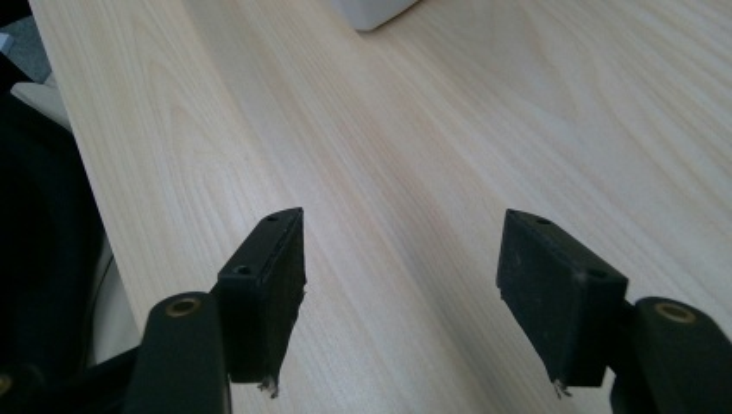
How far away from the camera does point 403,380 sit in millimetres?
158

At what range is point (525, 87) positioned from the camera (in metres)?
0.179

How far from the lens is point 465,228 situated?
16.9cm

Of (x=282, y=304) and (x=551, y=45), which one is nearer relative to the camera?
(x=282, y=304)

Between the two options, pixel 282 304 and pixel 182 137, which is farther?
pixel 182 137

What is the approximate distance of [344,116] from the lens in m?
0.198

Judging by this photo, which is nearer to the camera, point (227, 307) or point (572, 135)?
point (227, 307)

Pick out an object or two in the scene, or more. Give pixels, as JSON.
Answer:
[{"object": "box", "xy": [373, 11]}]

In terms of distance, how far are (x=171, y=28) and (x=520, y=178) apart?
23.6 cm

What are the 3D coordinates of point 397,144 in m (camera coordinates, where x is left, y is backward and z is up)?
(-0.016, -0.187, 0.031)

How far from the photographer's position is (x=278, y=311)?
0.078m

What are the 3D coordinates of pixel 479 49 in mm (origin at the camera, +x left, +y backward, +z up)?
(-58, -190, 80)

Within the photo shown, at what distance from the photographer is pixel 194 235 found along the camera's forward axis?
0.200m

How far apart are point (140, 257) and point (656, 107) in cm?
26.5

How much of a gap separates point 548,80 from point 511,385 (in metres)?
0.138

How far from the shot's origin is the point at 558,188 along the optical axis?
0.164 metres

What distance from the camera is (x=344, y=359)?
16.6cm

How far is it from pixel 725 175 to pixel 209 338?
0.196 metres
